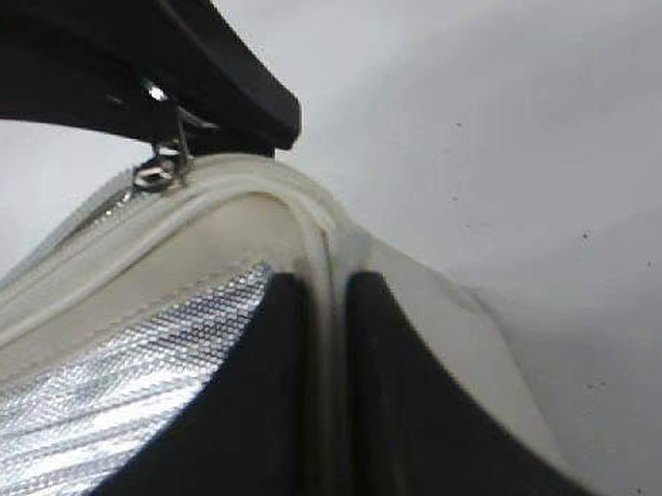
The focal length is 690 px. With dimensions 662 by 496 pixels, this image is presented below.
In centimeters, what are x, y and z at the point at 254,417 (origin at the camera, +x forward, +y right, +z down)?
(7.9, -0.8, 1.9)

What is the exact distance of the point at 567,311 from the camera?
0.767 feet

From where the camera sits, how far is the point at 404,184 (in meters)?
0.27

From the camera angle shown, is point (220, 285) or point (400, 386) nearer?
point (400, 386)

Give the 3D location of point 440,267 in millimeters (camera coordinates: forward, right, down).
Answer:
(256, 40, 7)

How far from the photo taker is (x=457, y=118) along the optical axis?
268 millimetres

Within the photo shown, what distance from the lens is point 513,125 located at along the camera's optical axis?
25.8 centimetres

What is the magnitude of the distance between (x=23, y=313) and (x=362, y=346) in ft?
0.24

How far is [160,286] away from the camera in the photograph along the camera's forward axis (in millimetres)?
123

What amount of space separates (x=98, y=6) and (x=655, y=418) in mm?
192

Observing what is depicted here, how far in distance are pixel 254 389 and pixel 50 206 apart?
11.79 inches

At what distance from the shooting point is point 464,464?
7.0cm

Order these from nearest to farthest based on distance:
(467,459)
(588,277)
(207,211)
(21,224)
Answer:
(467,459) → (207,211) → (588,277) → (21,224)

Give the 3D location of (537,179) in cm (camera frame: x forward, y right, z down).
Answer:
(24.9, 7.4, -2.5)

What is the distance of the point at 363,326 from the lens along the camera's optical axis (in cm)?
9.9

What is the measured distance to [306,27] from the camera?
312mm

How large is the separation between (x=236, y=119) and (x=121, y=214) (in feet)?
0.11

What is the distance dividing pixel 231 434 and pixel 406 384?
22 mm

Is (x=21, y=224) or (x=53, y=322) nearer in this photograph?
(x=53, y=322)

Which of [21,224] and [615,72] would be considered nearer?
[615,72]

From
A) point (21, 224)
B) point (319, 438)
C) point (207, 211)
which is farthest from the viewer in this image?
point (21, 224)

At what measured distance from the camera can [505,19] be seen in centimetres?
27.0

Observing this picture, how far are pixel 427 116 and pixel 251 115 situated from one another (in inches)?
5.46
